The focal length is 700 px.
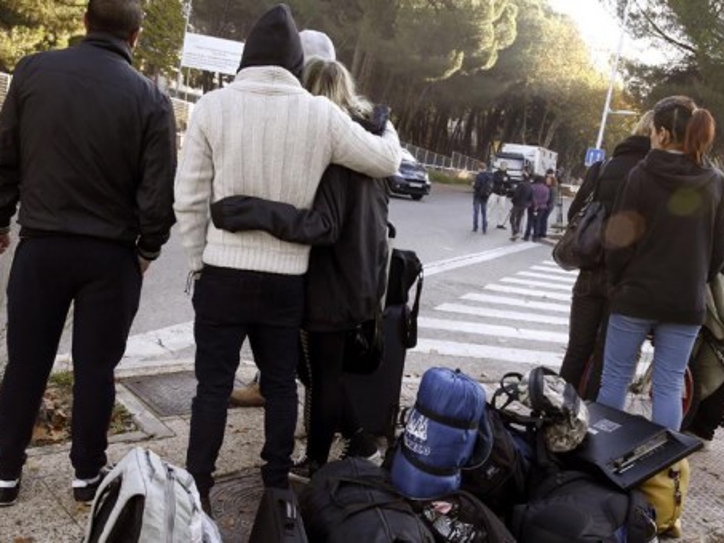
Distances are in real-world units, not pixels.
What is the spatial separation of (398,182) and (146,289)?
16041mm

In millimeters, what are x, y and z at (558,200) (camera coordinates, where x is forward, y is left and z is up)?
(23660, -6684, 2417)

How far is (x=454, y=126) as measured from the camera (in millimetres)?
60340

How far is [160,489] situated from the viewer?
6.37 feet

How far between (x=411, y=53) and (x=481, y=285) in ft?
79.9

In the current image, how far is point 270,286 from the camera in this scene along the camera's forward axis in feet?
8.51

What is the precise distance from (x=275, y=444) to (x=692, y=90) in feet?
83.1

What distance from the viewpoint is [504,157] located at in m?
35.8

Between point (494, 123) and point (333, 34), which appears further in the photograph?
point (494, 123)

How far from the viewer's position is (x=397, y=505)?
231 cm

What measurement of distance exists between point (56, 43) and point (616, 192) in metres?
18.3

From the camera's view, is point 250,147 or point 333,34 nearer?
point 250,147

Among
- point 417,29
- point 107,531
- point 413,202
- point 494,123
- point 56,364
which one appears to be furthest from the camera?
point 494,123

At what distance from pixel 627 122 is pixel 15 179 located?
50.3 meters

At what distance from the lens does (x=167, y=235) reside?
2.68 m

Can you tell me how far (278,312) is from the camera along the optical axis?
8.66ft

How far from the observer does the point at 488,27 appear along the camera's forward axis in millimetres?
34020

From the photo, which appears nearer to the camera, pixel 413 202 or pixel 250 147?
pixel 250 147

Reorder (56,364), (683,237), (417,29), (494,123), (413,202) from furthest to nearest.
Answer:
(494,123) > (417,29) > (413,202) > (56,364) > (683,237)

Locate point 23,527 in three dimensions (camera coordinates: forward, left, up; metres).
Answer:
(2.62, 1.23, -0.93)

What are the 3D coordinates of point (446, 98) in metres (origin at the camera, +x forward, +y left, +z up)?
(42.88, -5.19, 10.61)

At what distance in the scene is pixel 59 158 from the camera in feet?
8.12

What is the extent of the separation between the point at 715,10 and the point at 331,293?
25563 millimetres
